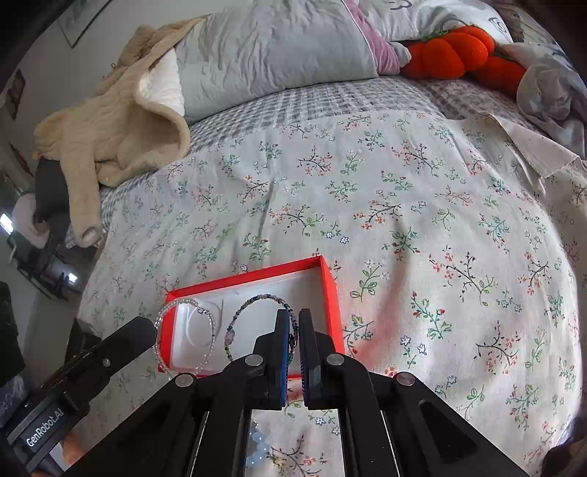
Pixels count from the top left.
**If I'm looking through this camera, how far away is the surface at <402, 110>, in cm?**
The camera is 30.5 cm from the surface at <402, 110>.

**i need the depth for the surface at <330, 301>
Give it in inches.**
I'd estimate 6.5 in.

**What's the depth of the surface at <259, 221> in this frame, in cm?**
Looks like 30.8 cm.

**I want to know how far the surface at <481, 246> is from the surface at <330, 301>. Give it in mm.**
approx 187 mm

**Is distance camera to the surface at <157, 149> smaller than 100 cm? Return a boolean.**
true

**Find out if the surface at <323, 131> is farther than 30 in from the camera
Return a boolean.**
false

